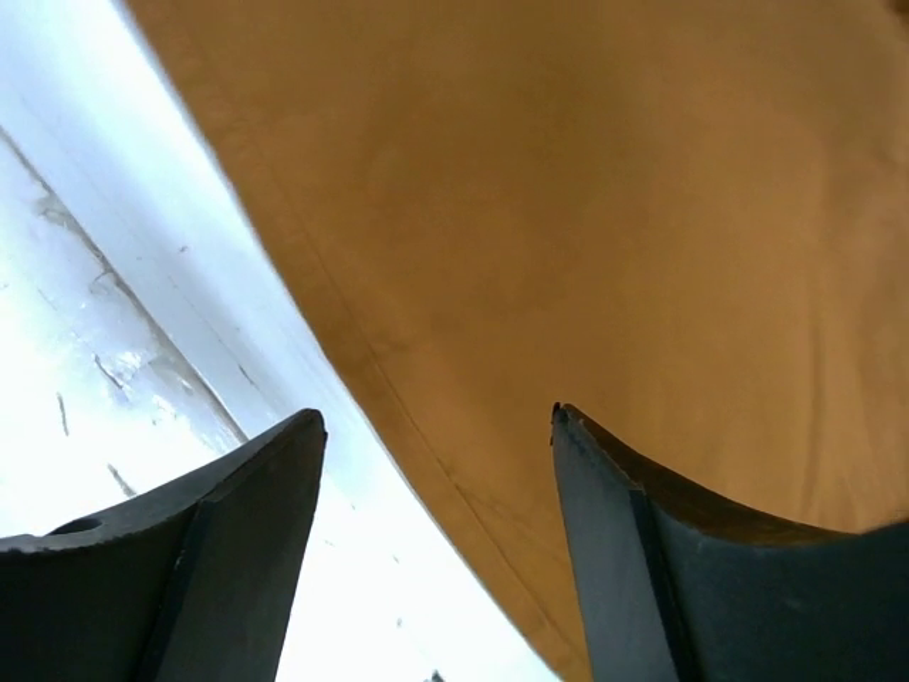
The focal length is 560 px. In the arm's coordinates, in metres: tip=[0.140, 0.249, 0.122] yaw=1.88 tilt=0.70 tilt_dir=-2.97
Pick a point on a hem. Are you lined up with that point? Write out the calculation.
Hem: pixel (428, 469)
Where the gripper would land, going straight down: (420, 352)
Gap right in the picture ≈ 0.002 m
Gap up in the picture ≈ -0.055 m
Picture right, in the arm's axes = (cos(yaw), sin(yaw)) = (cos(1.88), sin(1.88)) = (-0.304, 0.953)
Picture up, in the arm's axes = (-sin(yaw), cos(yaw)) = (-0.953, -0.304)
Move = gap right * picture right + gap up * picture up = 0.002 * (-0.304, 0.953) + (-0.055) * (-0.953, -0.304) = (0.052, 0.019) m
Target = tip + move = (0.140, 0.249) + (0.052, 0.019) = (0.192, 0.268) m
Length of the move = sqrt(0.052^2 + 0.019^2) = 0.055 m
Lined up (within 0.02 m)? 0.055 >= 0.02, so no
